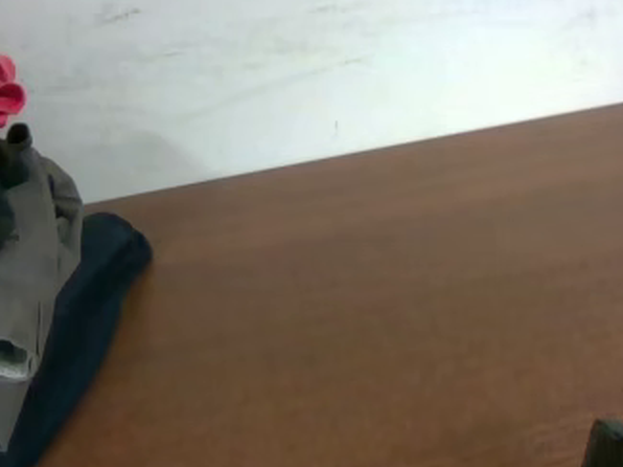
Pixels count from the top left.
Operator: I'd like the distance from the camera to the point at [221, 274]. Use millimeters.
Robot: 464
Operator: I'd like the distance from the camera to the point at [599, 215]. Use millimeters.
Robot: 476
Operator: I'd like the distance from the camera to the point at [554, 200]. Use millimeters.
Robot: 504
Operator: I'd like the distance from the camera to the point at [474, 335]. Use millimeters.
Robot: 373
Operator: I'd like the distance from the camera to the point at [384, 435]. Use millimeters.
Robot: 315
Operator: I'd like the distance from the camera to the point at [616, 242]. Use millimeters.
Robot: 442
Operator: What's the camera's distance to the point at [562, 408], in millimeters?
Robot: 318
